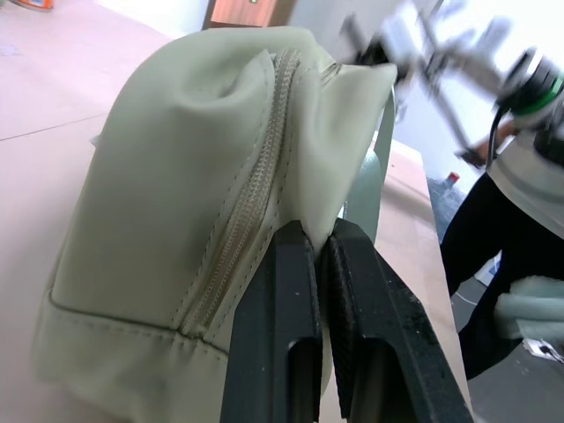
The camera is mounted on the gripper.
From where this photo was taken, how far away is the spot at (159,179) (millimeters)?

The distance from the camera to the spot at (159,179) is 96 mm.

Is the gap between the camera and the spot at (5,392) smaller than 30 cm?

yes

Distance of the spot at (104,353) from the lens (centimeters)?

From the lens, the spot at (104,353) is about 10.2 cm away.

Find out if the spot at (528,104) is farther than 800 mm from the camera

no

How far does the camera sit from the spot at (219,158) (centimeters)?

In camera coordinates, the spot at (219,158) has a depth of 9.6 cm.

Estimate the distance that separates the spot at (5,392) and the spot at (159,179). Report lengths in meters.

The distance separating the spot at (5,392) and the spot at (159,179) is roughly 0.105 m.

